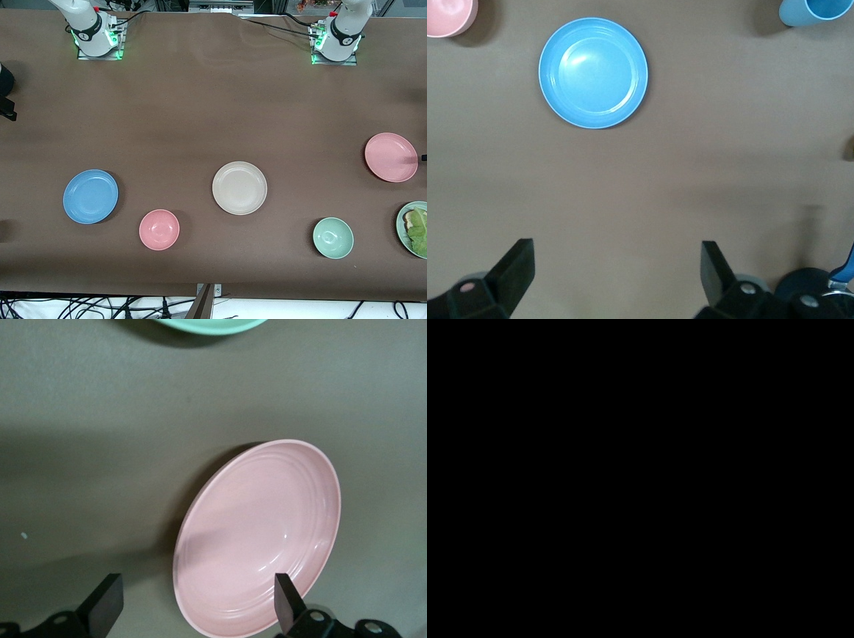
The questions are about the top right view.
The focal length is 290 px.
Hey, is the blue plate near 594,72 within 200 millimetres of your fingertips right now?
No.
